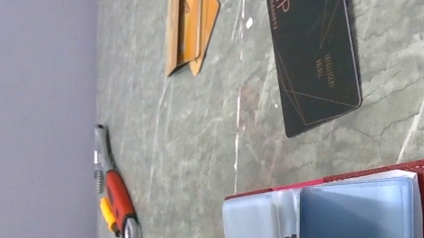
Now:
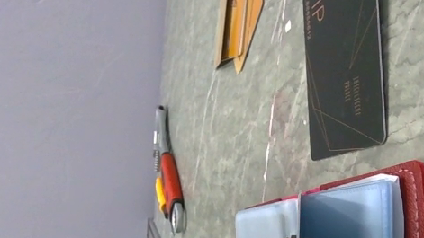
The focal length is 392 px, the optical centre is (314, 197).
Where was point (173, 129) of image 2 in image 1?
[116, 147]
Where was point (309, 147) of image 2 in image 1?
[283, 127]
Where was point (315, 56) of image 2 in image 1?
[283, 43]
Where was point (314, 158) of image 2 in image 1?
[290, 135]
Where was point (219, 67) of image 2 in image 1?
[172, 74]
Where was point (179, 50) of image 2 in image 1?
[118, 66]
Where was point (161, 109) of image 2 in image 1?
[101, 127]
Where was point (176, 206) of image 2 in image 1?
[129, 221]
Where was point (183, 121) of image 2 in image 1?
[129, 136]
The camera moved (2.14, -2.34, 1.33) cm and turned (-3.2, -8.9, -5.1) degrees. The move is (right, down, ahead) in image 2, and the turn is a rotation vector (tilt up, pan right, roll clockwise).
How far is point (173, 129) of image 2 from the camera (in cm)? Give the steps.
Match in image 1: (116, 147)
Lens distortion: small
Corrected for the turn = (116, 147) rotated by (3.2, 8.9, 5.1) degrees = (192, 114)
Shift in x = 192 - 173 = 19 px
Pixels from centre = 192 - 314 = -122 px
Depth = (focal length * move right - pixels from centre * move ahead) / shift = (392 * 2.14 - (-122) * 1.33) / 19 = (838.88 - (-162.26)) / 19 = 1001.14 / 19 = 52.7 cm
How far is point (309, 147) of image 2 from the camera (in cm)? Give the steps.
Match in image 1: (283, 127)
Lens distortion: small
Corrected for the turn = (283, 127) rotated by (3.2, 8.9, 5.1) degrees = (351, 104)
Shift in y = 104 - 147 = -43 px
Pixels from centre = 104 - 197 = -93 px
Depth = (focal length * move down - pixels from centre * move ahead) / shift = (392 * (-2.34) - (-93) * 1.33) / (-43) = (-917.28 - (-123.69)) / (-43) = -793.59 / (-43) = 18.5 cm
